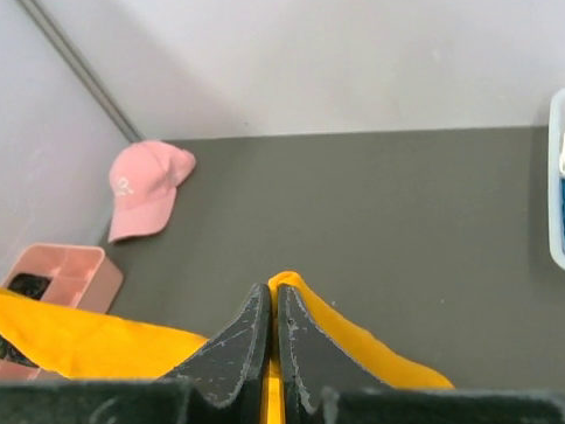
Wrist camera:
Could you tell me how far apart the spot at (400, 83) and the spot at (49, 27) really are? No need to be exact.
~74 centimetres
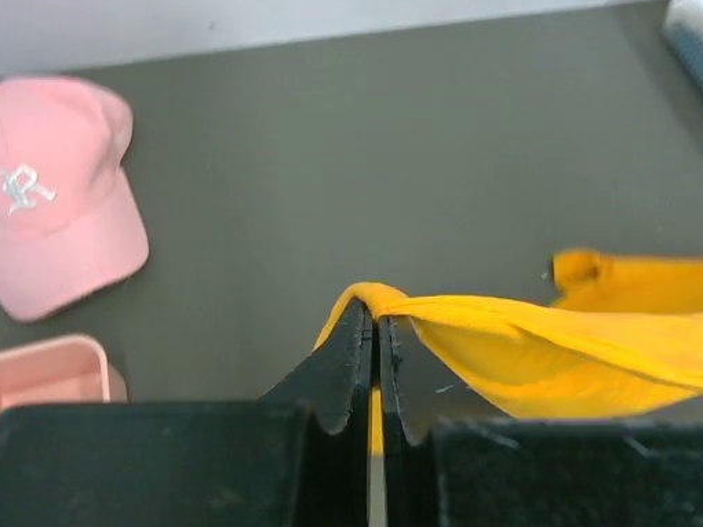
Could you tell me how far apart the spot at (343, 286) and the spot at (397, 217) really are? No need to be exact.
~10 centimetres
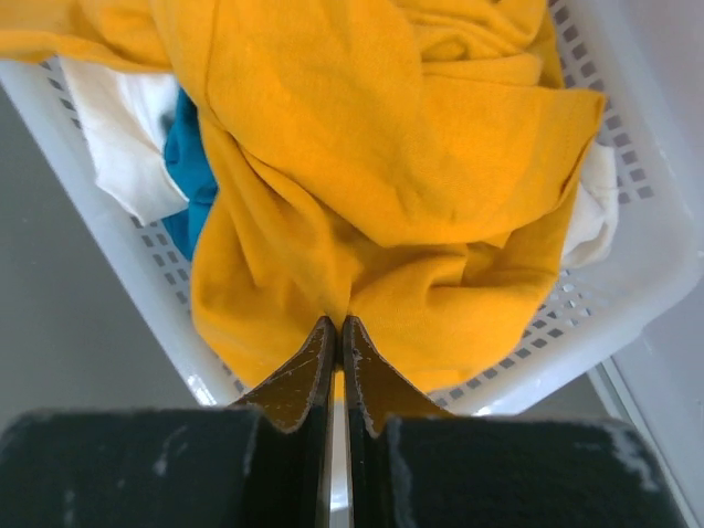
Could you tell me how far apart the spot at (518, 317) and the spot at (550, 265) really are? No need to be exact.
~4 centimetres
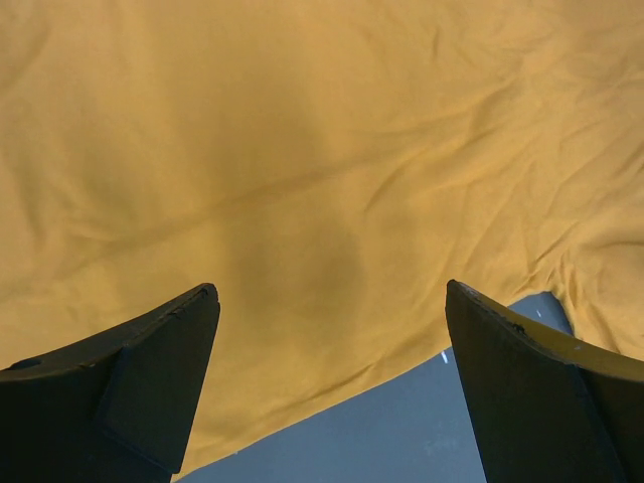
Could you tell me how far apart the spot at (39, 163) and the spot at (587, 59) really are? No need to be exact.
~27 centimetres
